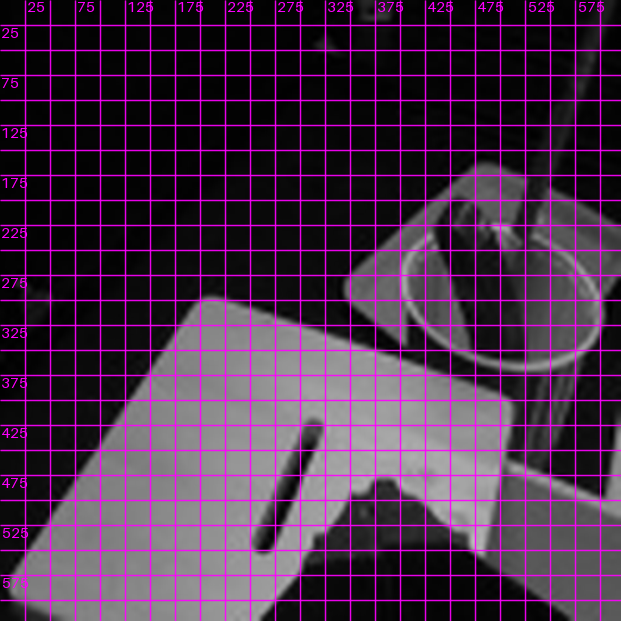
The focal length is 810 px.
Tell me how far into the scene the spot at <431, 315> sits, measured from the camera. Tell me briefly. It's about 16.5 in away.
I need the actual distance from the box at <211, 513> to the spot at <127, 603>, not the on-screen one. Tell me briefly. Close to 1.5 in.
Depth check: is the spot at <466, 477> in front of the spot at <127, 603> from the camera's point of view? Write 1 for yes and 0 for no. 0
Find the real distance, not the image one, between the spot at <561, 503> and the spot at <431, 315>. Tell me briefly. Looks like 4.9 in.
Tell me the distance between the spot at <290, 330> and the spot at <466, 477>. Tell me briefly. Somewhere around 3.9 in.
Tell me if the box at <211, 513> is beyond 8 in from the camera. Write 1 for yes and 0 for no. 1
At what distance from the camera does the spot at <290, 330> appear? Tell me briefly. Roughly 14.2 in.
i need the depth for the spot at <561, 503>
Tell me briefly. 12.4 in or so.
